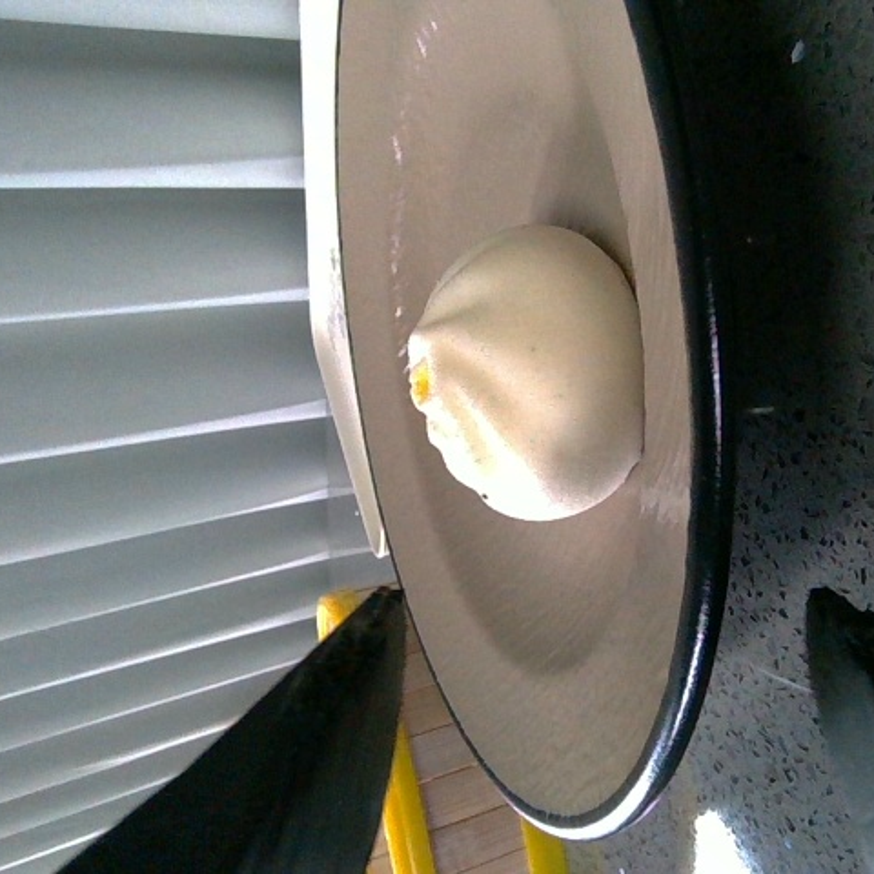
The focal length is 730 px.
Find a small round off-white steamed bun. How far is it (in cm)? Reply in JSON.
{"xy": [523, 345], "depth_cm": 12.5}
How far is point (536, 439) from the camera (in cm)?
12.7
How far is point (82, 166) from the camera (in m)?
0.49
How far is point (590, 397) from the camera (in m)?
0.12
